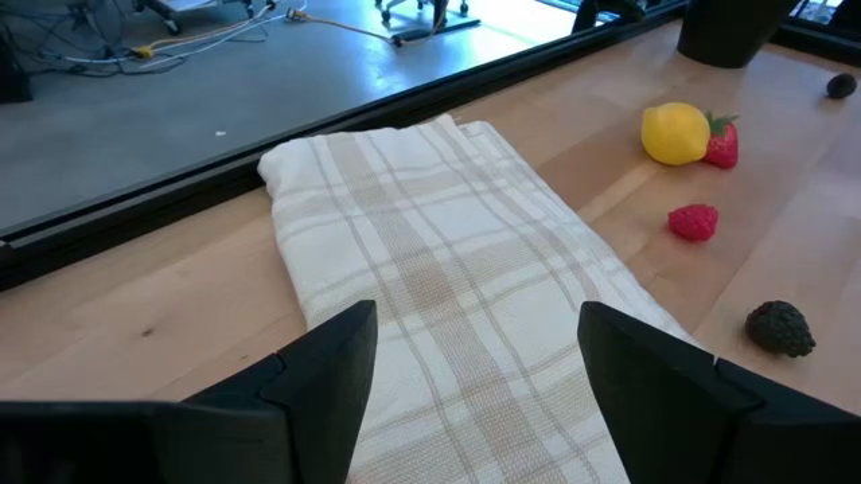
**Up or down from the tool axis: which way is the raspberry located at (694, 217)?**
down

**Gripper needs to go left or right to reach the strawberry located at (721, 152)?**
right

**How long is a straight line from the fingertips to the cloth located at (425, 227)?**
5.5 in

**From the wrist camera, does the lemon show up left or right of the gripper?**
right

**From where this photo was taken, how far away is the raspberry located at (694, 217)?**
10.8 in

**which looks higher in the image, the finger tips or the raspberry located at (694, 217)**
the raspberry located at (694, 217)

